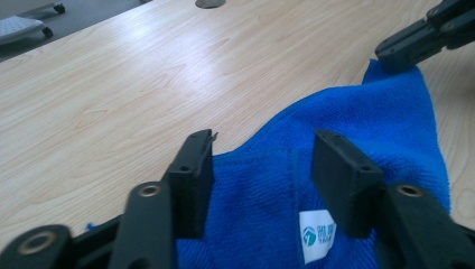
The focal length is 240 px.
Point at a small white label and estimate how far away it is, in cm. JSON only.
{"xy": [317, 223], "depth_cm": 14.9}
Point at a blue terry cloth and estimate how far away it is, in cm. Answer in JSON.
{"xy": [380, 112], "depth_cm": 19.8}
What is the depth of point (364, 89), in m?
0.203
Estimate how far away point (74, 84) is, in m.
0.269
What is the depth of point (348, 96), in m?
0.201
